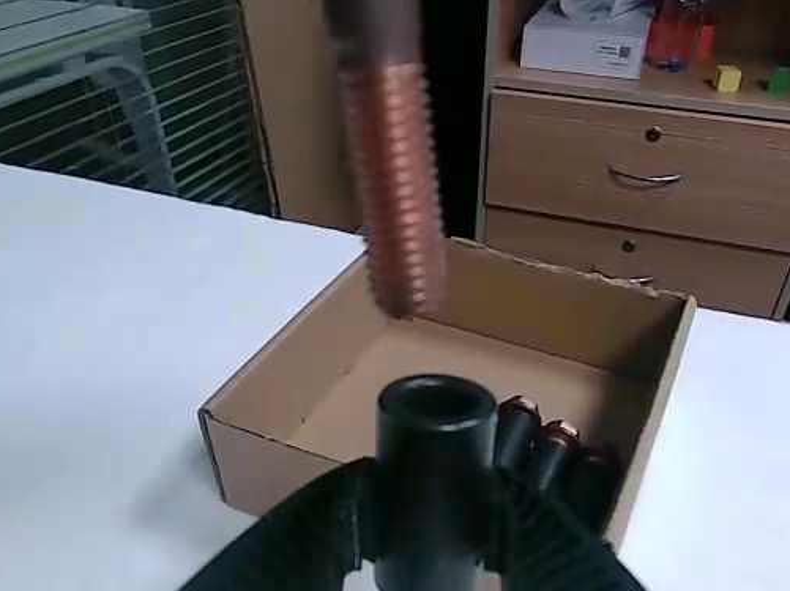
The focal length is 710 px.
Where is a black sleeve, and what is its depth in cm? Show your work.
Location: (435, 464)
Endpoints: (380, 490), (490, 495)
Size in pixels = √((490 − 380)² + (495 − 490)²) = 110 px
Real size ≈ 2.0 cm
Depth = focal length × real size ÷ size in pixels = 710 × 2.0 ÷ 110 = 12.9 cm
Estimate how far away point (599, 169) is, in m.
1.29
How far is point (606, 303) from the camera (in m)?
0.35
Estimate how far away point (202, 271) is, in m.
0.43
